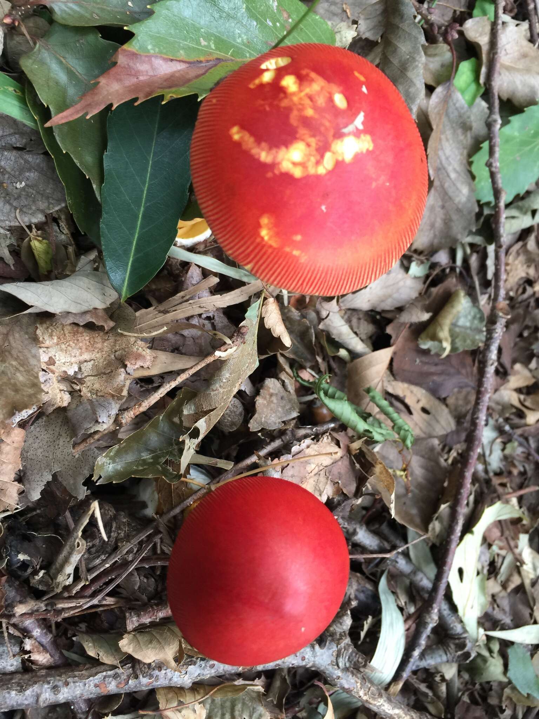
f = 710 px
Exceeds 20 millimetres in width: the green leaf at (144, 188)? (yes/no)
yes
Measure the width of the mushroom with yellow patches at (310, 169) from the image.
82 millimetres
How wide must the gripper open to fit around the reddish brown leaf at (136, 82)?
20 millimetres
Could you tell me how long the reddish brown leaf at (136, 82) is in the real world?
67 millimetres
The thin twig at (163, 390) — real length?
86 millimetres
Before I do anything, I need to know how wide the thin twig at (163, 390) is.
3 millimetres
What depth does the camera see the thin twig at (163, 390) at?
290 millimetres
